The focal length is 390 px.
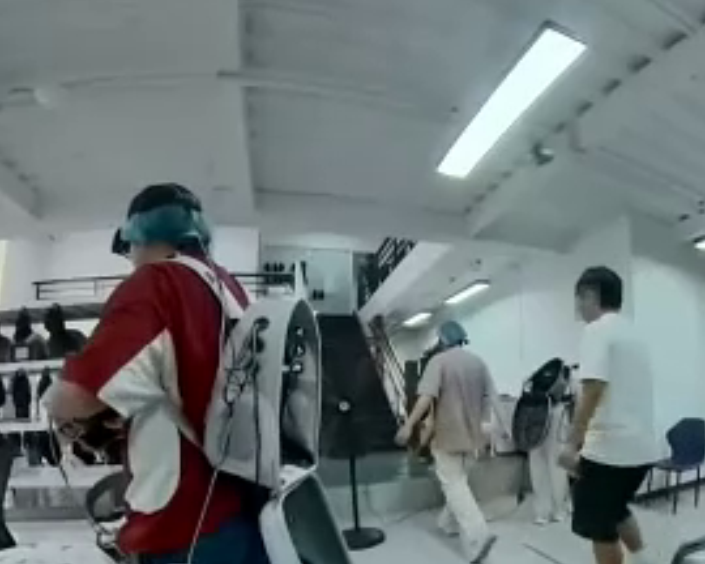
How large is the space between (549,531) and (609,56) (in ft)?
10.181

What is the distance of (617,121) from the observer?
196.3cm

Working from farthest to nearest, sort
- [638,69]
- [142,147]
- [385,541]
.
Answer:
1. [142,147]
2. [385,541]
3. [638,69]

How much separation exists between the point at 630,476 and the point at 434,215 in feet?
9.675

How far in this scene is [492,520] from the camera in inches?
102.45

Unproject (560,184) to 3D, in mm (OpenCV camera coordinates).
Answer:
(1639, -899, 3042)

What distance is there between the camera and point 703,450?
2.190 metres

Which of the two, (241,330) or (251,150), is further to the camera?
(251,150)

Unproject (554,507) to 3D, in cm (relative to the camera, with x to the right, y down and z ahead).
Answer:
(151.0, 169.6, 237.1)

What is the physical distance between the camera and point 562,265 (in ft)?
12.902

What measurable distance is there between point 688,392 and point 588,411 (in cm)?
262.6

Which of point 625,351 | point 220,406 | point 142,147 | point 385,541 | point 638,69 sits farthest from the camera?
point 142,147

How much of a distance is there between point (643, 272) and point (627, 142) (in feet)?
4.461

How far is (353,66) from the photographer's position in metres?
2.201

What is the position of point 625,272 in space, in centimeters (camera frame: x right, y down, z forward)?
(242.3, -22.5, 308.5)

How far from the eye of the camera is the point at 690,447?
2.317 metres

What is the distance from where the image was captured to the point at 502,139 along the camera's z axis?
2.653 metres

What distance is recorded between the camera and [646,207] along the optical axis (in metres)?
3.108

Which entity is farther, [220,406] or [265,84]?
[265,84]

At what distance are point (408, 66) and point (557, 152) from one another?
3.505 ft

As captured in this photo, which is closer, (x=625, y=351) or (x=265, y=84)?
(x=625, y=351)

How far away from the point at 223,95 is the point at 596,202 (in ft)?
9.901

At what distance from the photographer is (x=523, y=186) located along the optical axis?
2861 millimetres
